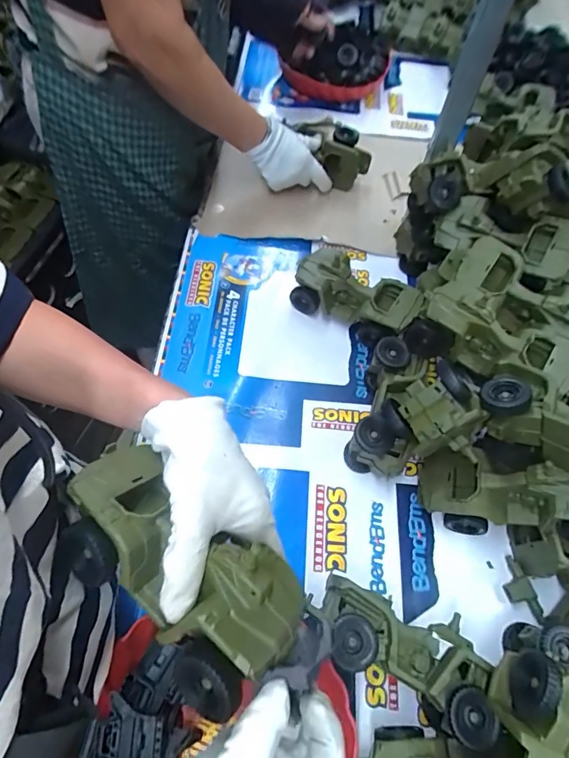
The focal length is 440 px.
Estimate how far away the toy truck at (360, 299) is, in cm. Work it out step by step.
Edges: (295, 272), (420, 308)
Actual size ≈ 18.3 cm
Size in the image = √((420 − 295)² + (308 − 272)²) = 130 px
Distance from the camera = focal length × actual size ÷ size in the image = 440 × 18.3 ÷ 130 = 61.9 cm
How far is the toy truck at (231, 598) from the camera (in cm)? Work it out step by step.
Edges: (72, 479), (277, 663)
Actual size ≈ 18.2 cm
Size in the image = √((277 − 72)² + (663 − 479)²) = 275 px
Distance from the camera = focal length × actual size ÷ size in the image = 440 × 18.2 ÷ 275 = 29.1 cm
